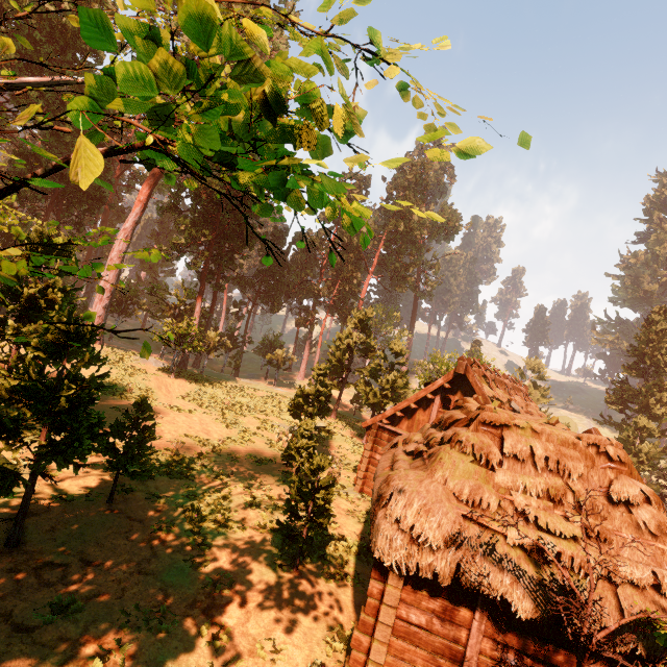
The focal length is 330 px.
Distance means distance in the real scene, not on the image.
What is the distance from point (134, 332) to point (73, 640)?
170 ft

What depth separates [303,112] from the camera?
3.08 meters

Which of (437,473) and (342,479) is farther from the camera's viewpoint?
(342,479)

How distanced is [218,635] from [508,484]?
24.7ft

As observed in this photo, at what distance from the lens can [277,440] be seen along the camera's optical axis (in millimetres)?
22984

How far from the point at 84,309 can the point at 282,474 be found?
3538 cm

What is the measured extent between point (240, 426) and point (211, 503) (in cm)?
1064

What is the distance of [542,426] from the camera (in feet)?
26.9

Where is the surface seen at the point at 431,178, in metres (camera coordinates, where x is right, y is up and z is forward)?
(19.86, 31.21, 67.25)

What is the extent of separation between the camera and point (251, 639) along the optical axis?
26.0 feet

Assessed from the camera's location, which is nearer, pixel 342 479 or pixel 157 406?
pixel 342 479

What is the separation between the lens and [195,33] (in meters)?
1.92

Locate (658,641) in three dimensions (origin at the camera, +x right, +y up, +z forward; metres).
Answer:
(5.17, -4.91, 5.31)

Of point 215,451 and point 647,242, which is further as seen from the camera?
point 647,242

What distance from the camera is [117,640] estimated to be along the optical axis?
7.03 metres

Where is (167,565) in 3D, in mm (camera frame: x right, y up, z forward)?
(-4743, -6616, 9516)

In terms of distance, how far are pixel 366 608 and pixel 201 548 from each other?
5924mm

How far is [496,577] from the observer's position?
19.8 ft

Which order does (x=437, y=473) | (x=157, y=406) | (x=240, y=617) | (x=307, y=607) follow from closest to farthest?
(x=437, y=473) → (x=240, y=617) → (x=307, y=607) → (x=157, y=406)

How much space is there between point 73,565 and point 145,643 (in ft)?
10.2

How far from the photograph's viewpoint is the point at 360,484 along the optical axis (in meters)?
17.5

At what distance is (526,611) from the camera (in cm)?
586

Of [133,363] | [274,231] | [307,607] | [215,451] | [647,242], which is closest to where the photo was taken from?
[307,607]
